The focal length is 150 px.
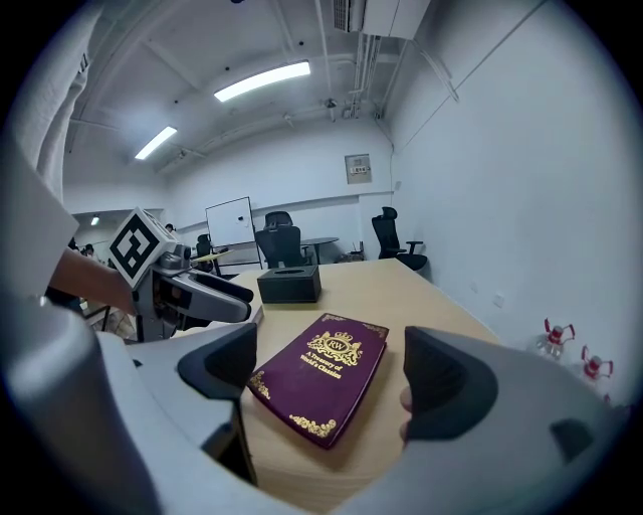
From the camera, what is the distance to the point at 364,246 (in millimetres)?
2837

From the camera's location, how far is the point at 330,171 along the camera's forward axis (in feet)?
8.38

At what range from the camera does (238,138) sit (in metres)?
2.43

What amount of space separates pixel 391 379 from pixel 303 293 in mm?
347

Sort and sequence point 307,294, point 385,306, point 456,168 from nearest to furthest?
1. point 385,306
2. point 307,294
3. point 456,168

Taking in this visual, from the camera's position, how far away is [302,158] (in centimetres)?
252.5

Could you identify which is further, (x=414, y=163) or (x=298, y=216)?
(x=298, y=216)

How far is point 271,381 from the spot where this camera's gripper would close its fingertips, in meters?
0.17

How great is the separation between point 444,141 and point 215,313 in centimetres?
196.0

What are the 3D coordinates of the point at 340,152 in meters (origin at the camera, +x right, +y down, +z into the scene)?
(0.215, -1.838, 2.459)

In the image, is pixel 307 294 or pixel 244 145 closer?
pixel 307 294

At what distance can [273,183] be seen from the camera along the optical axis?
2660 mm

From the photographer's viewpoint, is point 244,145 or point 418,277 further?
point 244,145

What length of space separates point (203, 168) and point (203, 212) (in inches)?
41.41

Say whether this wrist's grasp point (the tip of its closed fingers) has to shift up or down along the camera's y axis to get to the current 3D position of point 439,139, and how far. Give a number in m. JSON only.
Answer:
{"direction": "up", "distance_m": 1.231}

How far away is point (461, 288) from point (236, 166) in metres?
4.12

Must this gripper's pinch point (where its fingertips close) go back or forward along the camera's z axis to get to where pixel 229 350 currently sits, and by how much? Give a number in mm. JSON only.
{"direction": "back", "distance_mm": 47}

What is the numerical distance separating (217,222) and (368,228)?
3077 millimetres

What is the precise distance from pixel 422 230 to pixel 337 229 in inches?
59.09

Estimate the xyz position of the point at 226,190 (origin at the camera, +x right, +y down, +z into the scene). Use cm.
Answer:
(-216.9, -133.7, 274.0)

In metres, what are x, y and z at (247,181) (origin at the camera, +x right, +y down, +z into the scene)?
(-1.626, -1.447, 2.678)

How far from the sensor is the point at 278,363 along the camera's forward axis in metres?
0.21

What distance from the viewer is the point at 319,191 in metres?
2.65

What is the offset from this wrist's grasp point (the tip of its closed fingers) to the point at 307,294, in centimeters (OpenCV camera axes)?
(-5.9, 8.0, 37.3)

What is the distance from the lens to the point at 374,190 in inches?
101.17

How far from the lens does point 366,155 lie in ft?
7.99

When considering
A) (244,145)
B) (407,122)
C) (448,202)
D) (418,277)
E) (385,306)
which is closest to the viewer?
(385,306)
